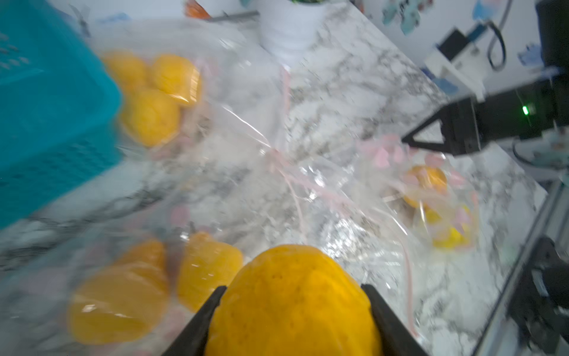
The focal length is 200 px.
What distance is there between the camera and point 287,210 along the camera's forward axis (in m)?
0.29

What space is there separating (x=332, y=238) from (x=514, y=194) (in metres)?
0.45

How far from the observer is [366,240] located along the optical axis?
302mm

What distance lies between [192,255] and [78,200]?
0.548 feet

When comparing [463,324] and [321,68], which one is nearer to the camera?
[463,324]

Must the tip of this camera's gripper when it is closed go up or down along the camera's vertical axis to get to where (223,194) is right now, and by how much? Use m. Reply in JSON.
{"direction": "up", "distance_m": 0.033}

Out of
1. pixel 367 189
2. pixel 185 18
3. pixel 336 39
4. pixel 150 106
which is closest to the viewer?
pixel 150 106

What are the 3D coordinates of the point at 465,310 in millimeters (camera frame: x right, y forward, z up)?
(265, 295, -179)

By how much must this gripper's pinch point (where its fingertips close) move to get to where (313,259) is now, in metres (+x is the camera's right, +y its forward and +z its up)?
(0.010, -0.020, 0.023)

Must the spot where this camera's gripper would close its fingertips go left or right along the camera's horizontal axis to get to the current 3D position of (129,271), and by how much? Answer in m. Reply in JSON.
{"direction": "left", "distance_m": 0.142}

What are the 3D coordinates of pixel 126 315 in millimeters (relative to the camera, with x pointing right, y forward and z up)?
(-132, 163, -103)

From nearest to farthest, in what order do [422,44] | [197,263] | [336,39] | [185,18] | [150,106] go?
[197,263] → [150,106] → [185,18] → [336,39] → [422,44]

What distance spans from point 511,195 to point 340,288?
576mm

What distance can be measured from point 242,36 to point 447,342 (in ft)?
1.96

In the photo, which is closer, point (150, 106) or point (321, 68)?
point (150, 106)

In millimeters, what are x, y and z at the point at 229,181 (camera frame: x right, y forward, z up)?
(-83, 288, -1)

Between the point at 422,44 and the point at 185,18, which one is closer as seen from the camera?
the point at 185,18

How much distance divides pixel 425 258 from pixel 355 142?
211mm

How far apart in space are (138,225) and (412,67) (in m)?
0.68

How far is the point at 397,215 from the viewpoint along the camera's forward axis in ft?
1.09

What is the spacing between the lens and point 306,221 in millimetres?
291

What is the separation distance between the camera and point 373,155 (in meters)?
0.37

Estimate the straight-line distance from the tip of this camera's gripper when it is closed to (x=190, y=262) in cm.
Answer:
13.6

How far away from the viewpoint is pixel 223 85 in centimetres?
35.5

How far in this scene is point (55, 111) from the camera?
0.27 metres

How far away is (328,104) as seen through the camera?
1.307ft

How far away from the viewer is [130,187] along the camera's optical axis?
0.26m
